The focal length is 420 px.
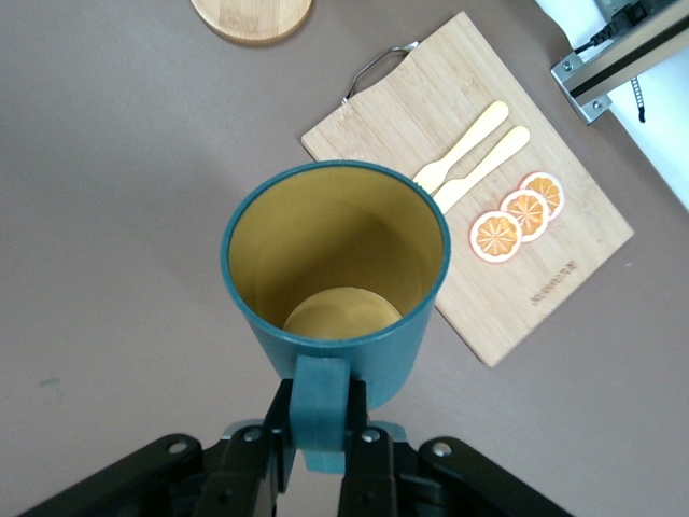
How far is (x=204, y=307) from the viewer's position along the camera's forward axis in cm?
44.3

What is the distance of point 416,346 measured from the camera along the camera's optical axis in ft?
0.547

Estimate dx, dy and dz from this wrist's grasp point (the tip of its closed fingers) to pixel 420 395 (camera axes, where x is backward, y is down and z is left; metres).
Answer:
(-0.307, 0.088, -0.092)

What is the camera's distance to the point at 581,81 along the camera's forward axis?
47.1cm

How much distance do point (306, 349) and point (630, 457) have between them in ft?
1.811

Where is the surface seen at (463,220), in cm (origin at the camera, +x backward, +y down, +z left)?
(-46.5, -4.8, -12.9)

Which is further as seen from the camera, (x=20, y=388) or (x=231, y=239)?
(x=20, y=388)

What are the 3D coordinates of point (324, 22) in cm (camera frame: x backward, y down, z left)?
(-46.6, -27.1, 2.6)

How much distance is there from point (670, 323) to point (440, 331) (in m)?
0.296

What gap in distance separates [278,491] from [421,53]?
46.5 cm

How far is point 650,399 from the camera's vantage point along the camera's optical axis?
50.7cm

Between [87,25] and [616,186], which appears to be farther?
[616,186]

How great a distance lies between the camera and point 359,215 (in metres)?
0.191

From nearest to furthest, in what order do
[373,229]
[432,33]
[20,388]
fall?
[373,229] → [20,388] → [432,33]

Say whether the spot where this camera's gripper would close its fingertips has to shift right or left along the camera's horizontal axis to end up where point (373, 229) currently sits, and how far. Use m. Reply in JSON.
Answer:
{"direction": "right", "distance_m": 0.022}

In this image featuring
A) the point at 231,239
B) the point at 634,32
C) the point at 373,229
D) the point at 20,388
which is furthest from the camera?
the point at 20,388

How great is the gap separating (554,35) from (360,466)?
0.574 meters

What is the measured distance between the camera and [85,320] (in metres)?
0.427

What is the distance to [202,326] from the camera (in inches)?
17.42

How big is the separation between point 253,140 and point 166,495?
1.321 ft

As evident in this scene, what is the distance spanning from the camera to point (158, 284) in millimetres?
437

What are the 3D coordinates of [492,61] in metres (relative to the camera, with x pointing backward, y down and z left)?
(-0.474, -0.230, -0.165)

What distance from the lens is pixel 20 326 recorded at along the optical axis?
418 mm

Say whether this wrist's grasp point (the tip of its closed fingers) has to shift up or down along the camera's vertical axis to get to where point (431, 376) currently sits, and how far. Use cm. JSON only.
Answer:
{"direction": "down", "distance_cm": 6.6}

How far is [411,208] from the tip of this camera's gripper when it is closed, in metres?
0.092

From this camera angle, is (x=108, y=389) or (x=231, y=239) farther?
(x=108, y=389)

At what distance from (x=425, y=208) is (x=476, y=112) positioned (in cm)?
36.1
